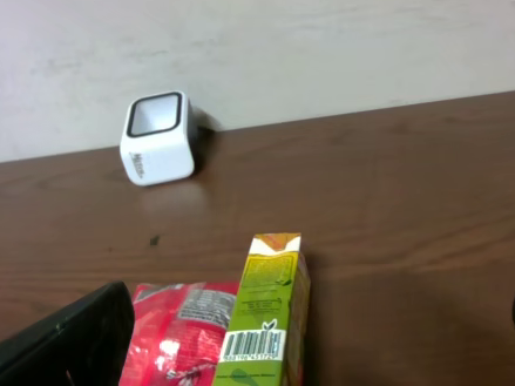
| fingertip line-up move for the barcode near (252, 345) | 3.6 cm to the left, 10.7 cm down |
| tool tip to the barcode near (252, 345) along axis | 8.3 cm |
